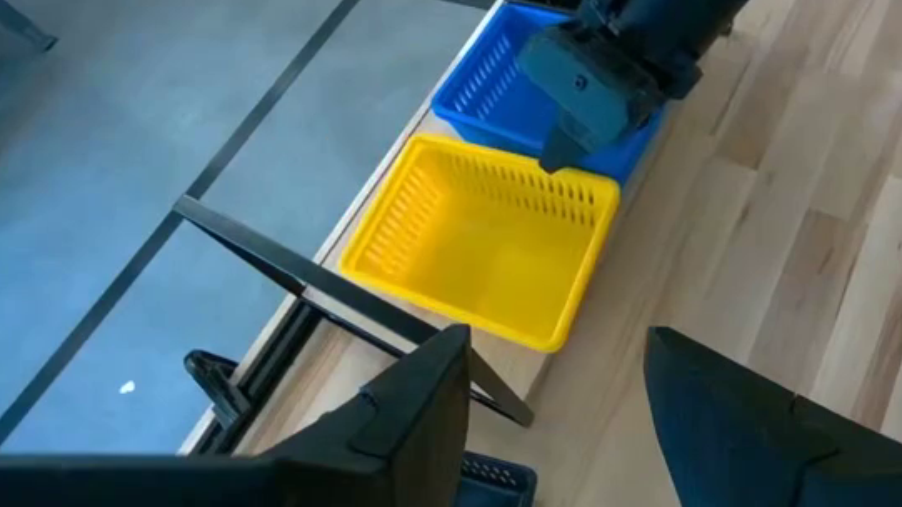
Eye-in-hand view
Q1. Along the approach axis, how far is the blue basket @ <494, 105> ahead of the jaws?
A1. around 377 millimetres

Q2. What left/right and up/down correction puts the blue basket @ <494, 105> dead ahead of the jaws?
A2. left: 32 millimetres, up: 21 millimetres

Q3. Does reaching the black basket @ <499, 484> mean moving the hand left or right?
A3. left

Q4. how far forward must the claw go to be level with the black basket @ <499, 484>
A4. around 198 millimetres

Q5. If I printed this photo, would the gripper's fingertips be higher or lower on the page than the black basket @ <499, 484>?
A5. higher

